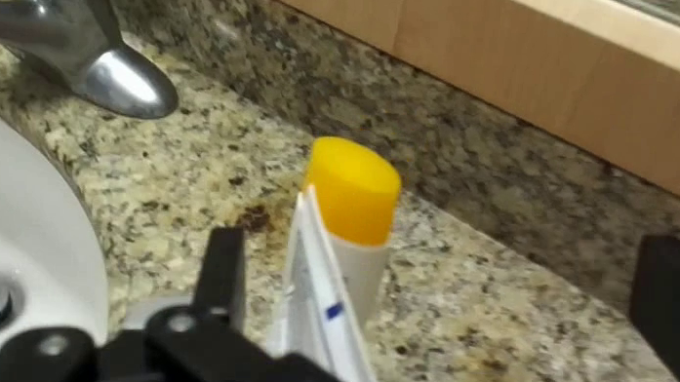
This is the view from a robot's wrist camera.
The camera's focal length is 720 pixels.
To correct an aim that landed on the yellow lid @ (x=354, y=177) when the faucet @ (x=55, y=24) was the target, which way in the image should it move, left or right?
left

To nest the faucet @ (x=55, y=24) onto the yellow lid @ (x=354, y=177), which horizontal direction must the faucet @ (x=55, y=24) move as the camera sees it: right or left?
right

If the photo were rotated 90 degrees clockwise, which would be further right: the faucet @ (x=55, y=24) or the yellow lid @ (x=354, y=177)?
the faucet

